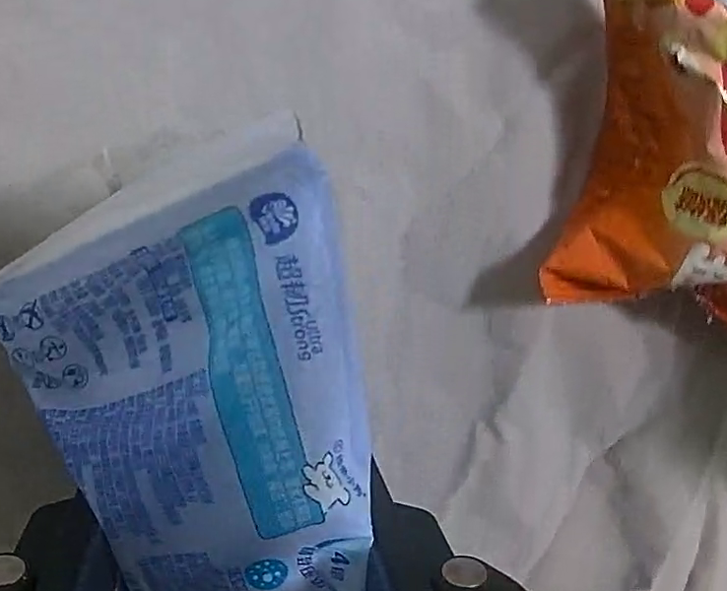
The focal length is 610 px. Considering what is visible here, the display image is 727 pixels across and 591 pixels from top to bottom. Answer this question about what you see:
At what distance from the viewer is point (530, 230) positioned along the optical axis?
105 mm

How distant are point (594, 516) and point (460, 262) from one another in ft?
0.199

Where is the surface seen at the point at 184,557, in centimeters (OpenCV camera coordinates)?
(-2.5, 3.9, 8.2)

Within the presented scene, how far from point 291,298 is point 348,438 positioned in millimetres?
22

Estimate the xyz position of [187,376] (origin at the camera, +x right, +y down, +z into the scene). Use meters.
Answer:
(-0.023, 0.011, 0.076)

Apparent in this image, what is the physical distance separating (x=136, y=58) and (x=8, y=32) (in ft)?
0.085

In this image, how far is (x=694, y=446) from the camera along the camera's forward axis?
4.59 inches

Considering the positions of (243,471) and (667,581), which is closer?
(243,471)

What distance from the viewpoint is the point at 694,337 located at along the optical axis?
0.114 meters

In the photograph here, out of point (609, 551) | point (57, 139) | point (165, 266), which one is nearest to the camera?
point (165, 266)

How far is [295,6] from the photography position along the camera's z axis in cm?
9.7

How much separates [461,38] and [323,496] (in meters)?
0.080

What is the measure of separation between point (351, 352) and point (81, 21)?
73mm

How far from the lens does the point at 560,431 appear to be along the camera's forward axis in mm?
109

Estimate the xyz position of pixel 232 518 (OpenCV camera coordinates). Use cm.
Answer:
(-1.8, 3.2, 8.1)

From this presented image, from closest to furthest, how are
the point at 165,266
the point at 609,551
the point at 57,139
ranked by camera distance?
the point at 165,266
the point at 57,139
the point at 609,551

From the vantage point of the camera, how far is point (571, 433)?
0.110 metres

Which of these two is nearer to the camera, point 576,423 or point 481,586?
point 481,586

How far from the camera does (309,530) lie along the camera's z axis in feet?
0.272

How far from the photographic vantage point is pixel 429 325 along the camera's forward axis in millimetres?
103

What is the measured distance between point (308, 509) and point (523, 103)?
0.077 meters

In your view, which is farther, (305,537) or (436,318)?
(436,318)

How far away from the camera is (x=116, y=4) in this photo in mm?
91
